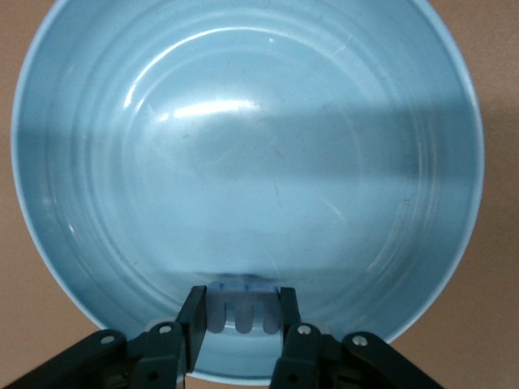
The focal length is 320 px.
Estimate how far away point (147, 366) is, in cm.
8.9
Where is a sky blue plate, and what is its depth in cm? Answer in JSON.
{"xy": [242, 145], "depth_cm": 14.9}
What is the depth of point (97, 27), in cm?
13.1
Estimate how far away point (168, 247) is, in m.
0.166
